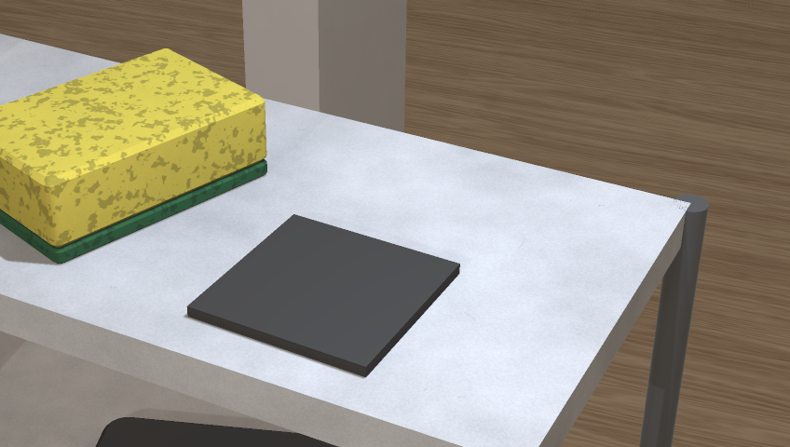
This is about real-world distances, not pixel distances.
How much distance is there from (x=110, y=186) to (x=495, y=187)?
0.475ft

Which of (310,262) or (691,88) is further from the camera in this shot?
(691,88)

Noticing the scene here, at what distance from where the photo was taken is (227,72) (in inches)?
120.61

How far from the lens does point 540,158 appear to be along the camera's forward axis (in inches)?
108.60

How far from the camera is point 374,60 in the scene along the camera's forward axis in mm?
2169

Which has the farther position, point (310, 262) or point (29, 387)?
point (29, 387)

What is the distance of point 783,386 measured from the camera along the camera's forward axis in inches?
85.15

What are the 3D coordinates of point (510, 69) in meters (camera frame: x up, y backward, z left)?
(0.335, -3.099, -0.252)

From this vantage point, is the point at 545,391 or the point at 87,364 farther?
the point at 87,364

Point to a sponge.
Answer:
(124, 151)

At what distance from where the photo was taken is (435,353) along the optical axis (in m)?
0.451

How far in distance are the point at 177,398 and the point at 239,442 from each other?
0.052 m

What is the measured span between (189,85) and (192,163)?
0.037 m

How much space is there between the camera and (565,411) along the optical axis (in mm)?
434

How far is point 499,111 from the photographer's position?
2.928m

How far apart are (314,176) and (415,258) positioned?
0.074 meters

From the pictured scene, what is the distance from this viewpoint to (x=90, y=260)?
1.620 ft

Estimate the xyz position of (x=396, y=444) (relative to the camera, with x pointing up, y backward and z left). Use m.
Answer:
(-0.066, -0.425, 0.000)
